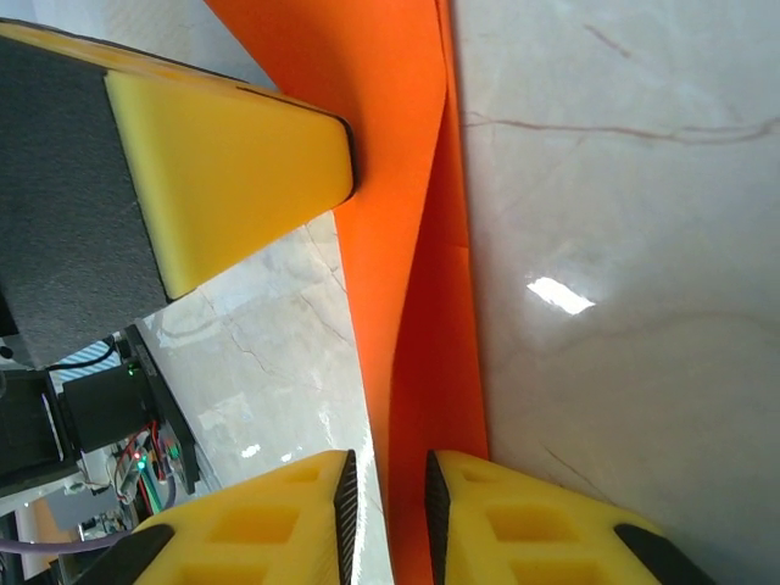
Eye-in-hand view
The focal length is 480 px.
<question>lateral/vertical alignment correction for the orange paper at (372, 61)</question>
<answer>For a straight-on approach to the orange paper at (372, 61), shift the end effector 0.4 cm to the left and 7.2 cm up.</answer>
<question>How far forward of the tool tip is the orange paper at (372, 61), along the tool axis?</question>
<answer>Only counting the approach direction, the orange paper at (372, 61) is forward of the fingertip plane by 2.3 cm.</answer>
